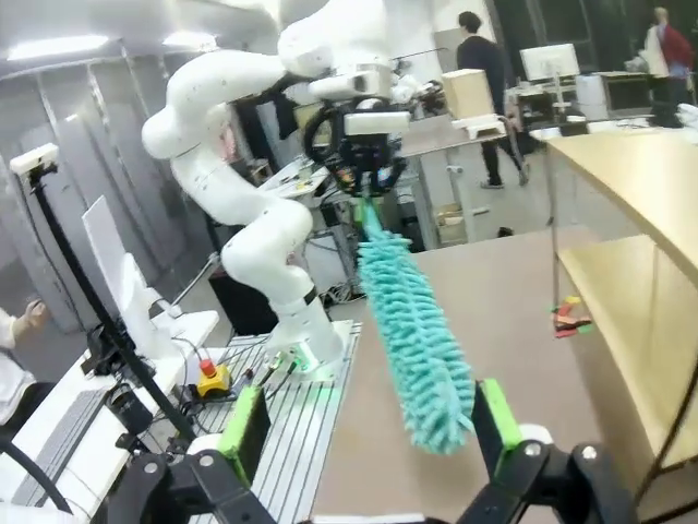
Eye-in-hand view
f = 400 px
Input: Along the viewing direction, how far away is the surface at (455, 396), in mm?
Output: 360 mm.
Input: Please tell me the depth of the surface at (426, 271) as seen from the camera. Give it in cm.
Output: 97.1 cm.
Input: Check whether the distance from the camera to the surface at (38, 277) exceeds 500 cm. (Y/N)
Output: N.
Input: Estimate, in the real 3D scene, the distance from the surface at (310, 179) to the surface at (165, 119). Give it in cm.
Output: 177.1 cm.
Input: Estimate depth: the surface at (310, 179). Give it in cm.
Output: 247.1 cm.
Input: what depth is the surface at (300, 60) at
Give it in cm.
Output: 50.5 cm.
